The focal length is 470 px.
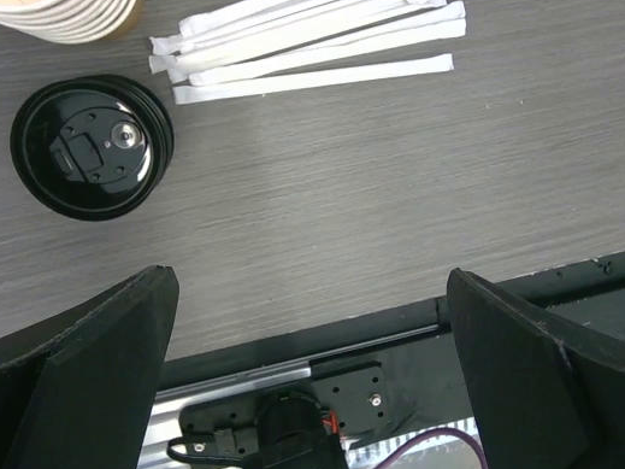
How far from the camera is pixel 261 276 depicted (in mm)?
434

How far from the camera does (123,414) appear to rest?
110mm

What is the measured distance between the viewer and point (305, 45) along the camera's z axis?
0.387m

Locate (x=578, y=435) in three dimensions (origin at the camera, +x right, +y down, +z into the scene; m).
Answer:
(0.043, 0.032, 0.076)

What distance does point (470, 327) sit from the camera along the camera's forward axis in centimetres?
12.8

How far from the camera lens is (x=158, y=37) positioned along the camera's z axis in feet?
1.209

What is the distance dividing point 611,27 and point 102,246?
502mm

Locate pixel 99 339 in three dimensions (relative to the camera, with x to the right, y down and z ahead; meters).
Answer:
(-0.043, 0.021, 0.097)

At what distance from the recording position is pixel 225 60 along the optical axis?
37.9cm

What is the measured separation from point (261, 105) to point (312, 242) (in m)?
0.129

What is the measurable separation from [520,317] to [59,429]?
0.090m

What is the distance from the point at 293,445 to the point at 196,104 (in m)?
0.276

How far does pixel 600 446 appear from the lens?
70 mm

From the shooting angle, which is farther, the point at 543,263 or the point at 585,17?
the point at 543,263

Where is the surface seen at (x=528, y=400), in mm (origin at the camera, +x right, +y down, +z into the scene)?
(43, 33, 93)

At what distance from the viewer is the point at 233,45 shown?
1.234 ft

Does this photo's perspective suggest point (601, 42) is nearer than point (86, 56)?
No

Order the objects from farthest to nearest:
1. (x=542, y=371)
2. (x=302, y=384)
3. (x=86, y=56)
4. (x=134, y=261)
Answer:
(x=302, y=384)
(x=134, y=261)
(x=86, y=56)
(x=542, y=371)

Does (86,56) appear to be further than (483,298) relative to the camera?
Yes

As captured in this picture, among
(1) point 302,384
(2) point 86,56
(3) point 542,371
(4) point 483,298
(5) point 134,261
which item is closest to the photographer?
(3) point 542,371

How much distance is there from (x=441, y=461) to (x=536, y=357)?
0.489 metres

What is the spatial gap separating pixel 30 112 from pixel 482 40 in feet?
1.181

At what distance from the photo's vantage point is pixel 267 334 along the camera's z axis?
1.471 feet
